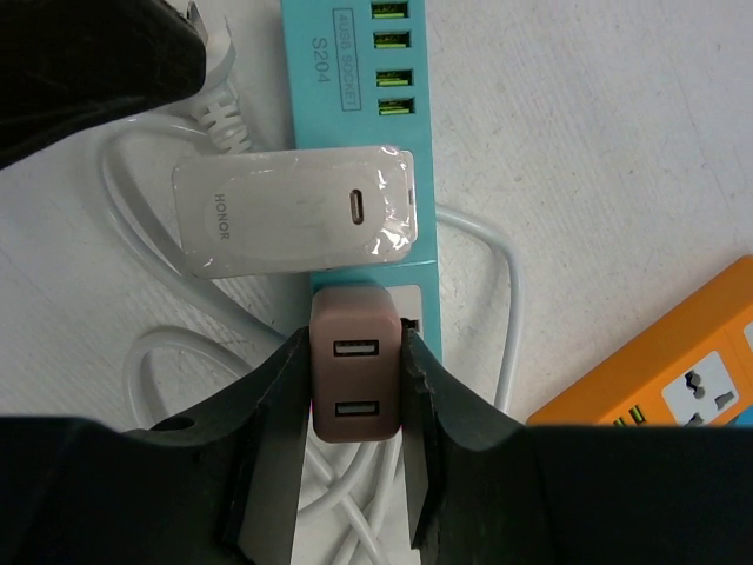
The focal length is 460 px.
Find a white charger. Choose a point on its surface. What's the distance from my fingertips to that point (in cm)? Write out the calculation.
Where the fingertips would meet: pixel (357, 340), depth ≈ 14.9 cm
White charger: pixel (314, 208), depth ≈ 10.7 cm
Forward = object depth - fingertip depth = 10.7 - 14.9 = -4.2 cm
Right of the fingertips ≈ -0.8 cm
Down from the fingertips ≈ -3.5 cm
Distance = √(forward² + right² + down²) = √((-4.2)² + (-0.8)² + (-3.5)²) = 5.5 cm
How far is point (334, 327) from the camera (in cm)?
12.3
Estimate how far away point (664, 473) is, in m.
0.032
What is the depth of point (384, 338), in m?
0.124
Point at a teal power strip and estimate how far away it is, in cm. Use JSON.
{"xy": [357, 52], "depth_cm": 15.7}
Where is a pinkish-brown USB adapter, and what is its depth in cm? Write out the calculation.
Location: (357, 326)
Edges: (355, 287), (355, 440)
Size in pixels = 440 - 287 = 153 px
Real size ≈ 4.4 cm
Distance from the camera = focal length · real size / size in pixels = 460 · 4.4 / 153 = 13.2 cm
